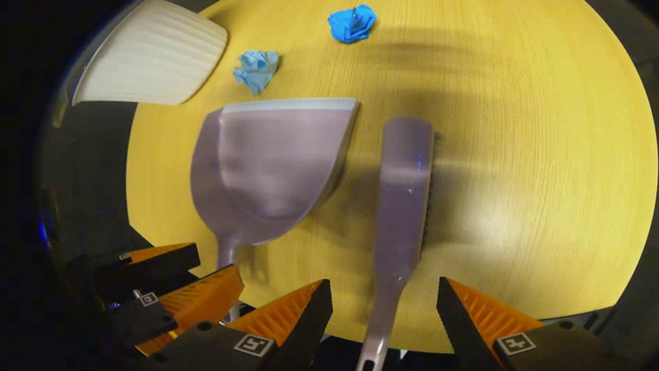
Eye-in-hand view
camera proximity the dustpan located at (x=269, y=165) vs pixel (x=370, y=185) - Pixel (x=370, y=185).
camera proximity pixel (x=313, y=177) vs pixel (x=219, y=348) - Pixel (x=219, y=348).
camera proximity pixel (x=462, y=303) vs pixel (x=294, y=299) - Pixel (x=462, y=303).
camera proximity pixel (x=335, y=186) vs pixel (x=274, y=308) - Pixel (x=274, y=308).
